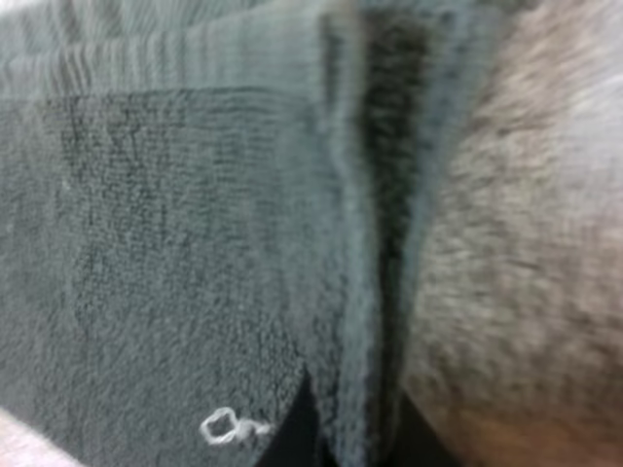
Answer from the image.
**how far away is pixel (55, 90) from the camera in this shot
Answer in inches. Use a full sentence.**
In this image, the depth of pixel (55, 90) is roughly 7.6 inches.

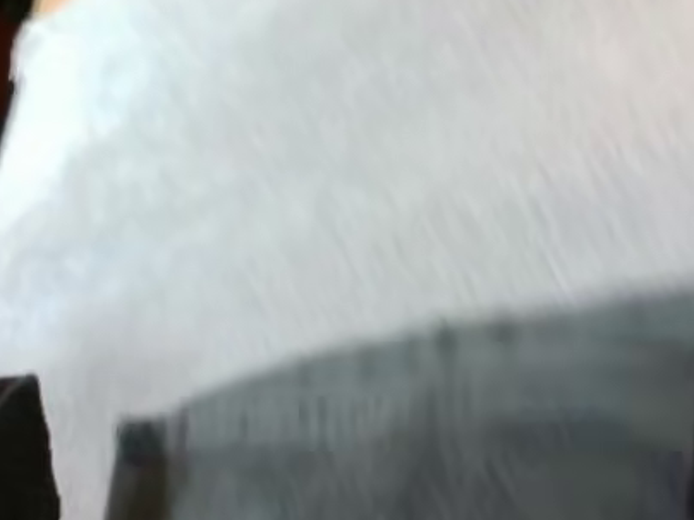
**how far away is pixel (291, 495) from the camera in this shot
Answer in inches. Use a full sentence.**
In this image, the depth of pixel (291, 495) is roughly 12.3 inches.

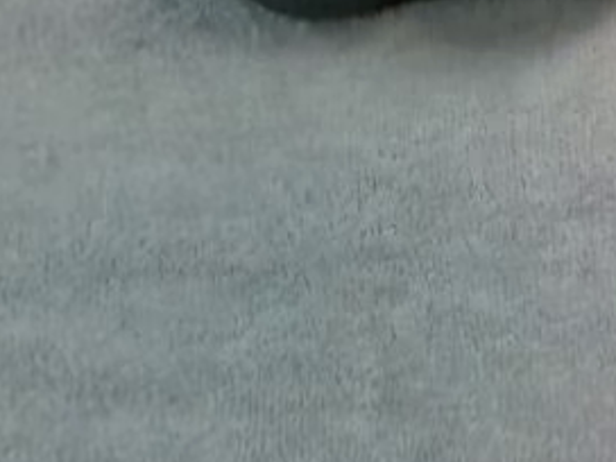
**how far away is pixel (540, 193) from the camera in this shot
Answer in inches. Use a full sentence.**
In this image, the depth of pixel (540, 193) is roughly 16.0 inches.

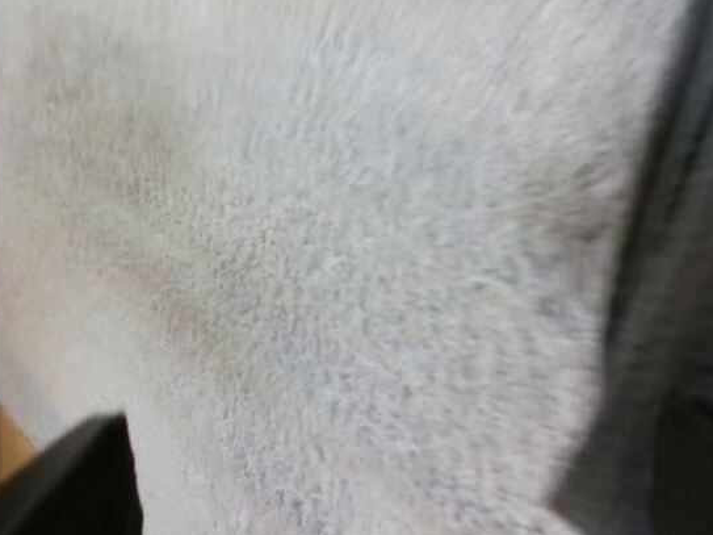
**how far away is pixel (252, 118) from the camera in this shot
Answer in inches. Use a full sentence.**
In this image, the depth of pixel (252, 118) is roughly 10.5 inches.

